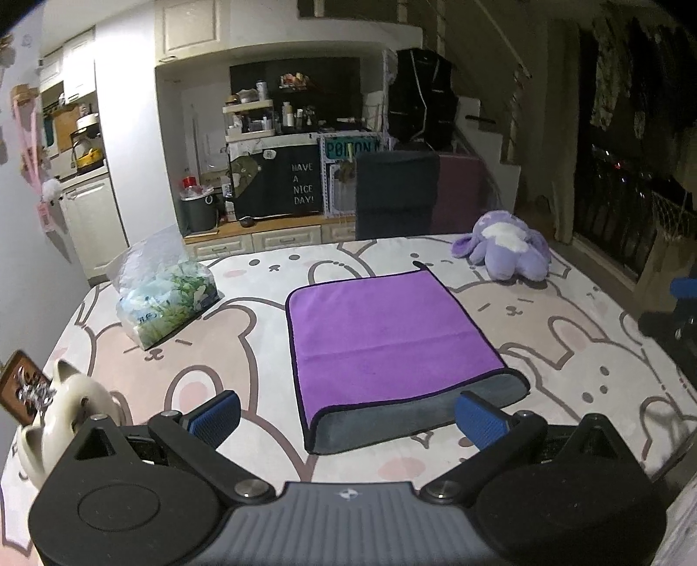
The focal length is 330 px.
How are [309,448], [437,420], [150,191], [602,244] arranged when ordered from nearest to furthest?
[309,448] → [437,420] → [150,191] → [602,244]

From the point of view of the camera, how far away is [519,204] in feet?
8.938

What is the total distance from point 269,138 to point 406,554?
223.7cm

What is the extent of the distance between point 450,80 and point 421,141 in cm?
50.3

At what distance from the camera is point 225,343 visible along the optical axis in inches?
18.87

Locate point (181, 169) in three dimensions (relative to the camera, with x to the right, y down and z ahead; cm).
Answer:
(-119.7, -107.7, 195.5)

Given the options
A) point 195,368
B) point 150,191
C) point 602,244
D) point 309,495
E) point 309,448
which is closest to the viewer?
point 309,495

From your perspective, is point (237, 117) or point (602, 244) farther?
point (602, 244)

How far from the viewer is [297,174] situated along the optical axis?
2.026m

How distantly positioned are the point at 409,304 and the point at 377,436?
262 millimetres

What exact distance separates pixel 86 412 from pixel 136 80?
6.942 feet

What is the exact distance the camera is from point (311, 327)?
0.501 meters

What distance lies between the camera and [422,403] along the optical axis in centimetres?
37.2

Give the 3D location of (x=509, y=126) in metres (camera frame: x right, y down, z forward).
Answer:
(1.257, -1.481, 1.972)

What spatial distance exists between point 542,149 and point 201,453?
3569 mm

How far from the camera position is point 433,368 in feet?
1.416

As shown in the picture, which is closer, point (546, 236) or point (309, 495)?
point (309, 495)

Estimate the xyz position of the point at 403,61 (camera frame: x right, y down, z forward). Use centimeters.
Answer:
(34.7, -160.2, 154.0)

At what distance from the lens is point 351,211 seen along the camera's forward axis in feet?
7.142

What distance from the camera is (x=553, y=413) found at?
361 mm

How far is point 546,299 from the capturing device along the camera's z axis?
0.565 metres

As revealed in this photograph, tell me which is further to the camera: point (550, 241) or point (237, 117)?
point (550, 241)

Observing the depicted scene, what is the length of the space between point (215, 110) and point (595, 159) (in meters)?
3.220
